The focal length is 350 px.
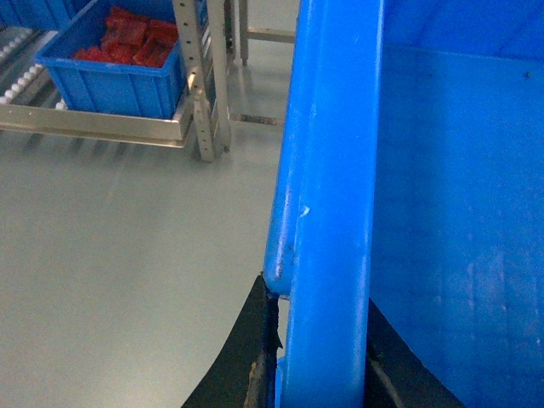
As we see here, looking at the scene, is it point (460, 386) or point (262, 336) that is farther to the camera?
point (460, 386)

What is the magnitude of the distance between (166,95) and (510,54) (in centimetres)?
88.1

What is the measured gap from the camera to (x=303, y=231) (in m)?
0.070

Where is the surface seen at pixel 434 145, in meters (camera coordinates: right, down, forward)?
(0.113, -0.049, 0.251)

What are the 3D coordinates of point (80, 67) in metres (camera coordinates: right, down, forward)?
(-0.530, -0.385, 0.908)

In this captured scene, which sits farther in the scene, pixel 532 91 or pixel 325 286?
pixel 532 91

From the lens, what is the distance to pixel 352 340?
0.213 ft

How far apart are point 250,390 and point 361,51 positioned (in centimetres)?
7.5

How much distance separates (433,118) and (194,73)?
0.889 m

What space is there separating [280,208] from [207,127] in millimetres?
1155

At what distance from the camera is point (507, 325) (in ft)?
0.734

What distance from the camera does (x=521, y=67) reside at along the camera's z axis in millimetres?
273

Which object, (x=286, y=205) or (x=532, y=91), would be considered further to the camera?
(x=532, y=91)

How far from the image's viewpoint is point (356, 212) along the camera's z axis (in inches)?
2.76

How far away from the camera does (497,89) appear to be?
0.859 ft

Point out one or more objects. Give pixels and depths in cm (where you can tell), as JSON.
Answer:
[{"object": "smaller blue bin", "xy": [115, 71], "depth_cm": 90.9}, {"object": "roller rack", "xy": [94, 123]}]

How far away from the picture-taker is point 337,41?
7.8 cm

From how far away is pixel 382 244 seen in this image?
0.788ft
